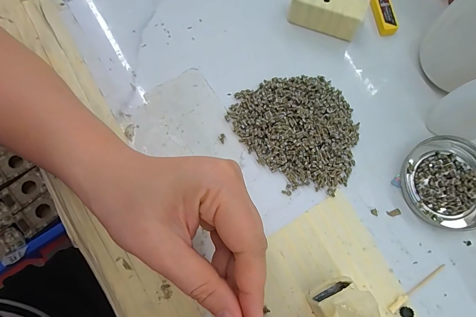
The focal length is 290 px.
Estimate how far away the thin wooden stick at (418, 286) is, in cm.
22.4
